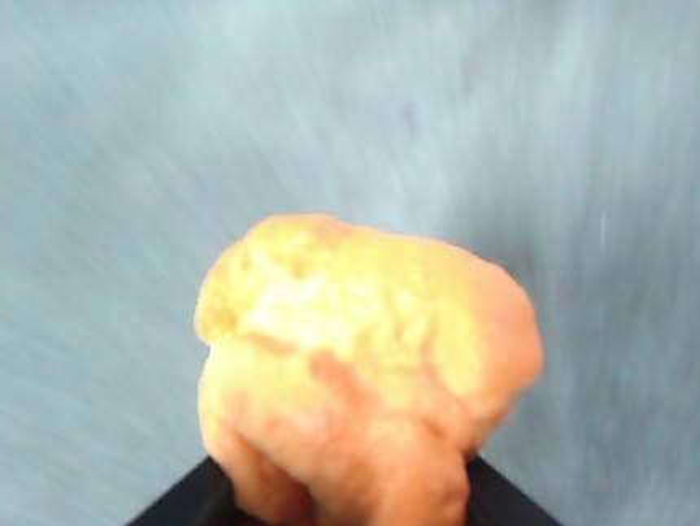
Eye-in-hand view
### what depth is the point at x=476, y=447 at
About 10.2 centimetres from the camera.

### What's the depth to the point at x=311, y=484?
Depth: 9.6 centimetres.

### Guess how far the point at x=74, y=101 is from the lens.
Looks like 25.3 centimetres.

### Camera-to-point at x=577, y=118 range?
It's roughly 22.3 centimetres from the lens.

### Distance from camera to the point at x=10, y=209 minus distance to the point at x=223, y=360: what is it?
14.2 centimetres more distance.

